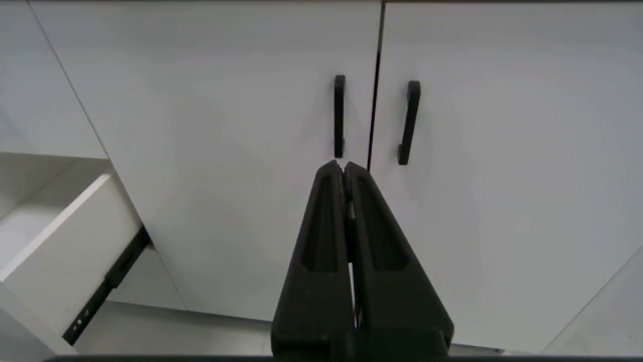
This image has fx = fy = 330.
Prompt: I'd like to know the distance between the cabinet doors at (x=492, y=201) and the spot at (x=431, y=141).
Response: Approx. 4.8 inches.

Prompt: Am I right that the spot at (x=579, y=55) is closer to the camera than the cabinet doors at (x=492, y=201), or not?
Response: Yes.

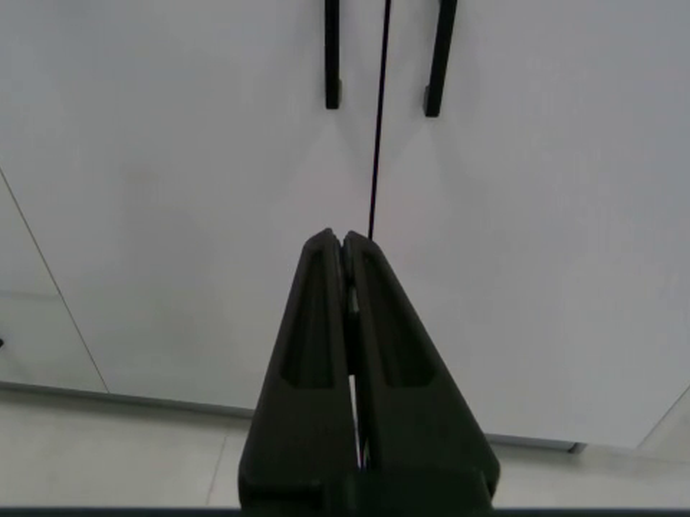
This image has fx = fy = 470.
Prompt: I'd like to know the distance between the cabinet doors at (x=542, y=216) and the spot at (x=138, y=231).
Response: Approx. 15.3 inches.

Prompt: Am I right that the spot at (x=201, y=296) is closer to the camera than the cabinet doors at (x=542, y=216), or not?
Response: No.

